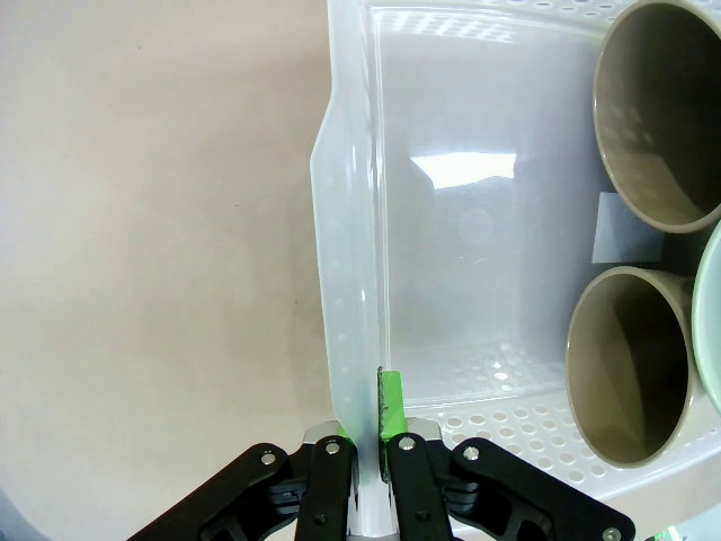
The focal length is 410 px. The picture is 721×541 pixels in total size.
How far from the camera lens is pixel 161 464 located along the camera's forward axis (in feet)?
0.776

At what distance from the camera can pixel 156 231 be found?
0.587 ft

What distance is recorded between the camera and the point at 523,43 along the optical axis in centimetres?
15.1

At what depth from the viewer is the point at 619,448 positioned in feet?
0.477

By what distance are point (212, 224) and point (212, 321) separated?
50 mm

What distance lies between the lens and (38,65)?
14.5 cm

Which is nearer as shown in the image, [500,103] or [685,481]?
[500,103]

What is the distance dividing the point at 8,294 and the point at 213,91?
190 mm

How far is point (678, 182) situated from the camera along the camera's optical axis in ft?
0.480

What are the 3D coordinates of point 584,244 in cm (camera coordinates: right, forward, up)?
(11.2, 18.4, 1.6)

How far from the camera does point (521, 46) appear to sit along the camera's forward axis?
0.151 m

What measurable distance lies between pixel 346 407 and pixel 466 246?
0.106 meters

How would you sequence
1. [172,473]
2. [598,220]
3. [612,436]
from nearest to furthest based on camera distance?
[612,436], [598,220], [172,473]

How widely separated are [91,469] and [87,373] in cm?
10.5

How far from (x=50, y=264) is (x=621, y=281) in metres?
0.300

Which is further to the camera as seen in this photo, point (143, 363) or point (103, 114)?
point (143, 363)

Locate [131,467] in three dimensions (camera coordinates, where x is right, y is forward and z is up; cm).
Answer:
(-16.5, 24.0, -13.7)

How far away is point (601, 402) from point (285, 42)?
21.6 cm

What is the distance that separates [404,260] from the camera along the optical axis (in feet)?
0.608

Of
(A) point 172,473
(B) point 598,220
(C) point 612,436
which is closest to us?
(C) point 612,436

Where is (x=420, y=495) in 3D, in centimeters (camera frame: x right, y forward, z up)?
(1.3, 8.0, -4.8)

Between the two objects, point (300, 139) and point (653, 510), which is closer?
point (300, 139)

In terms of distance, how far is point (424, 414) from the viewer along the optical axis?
0.209m
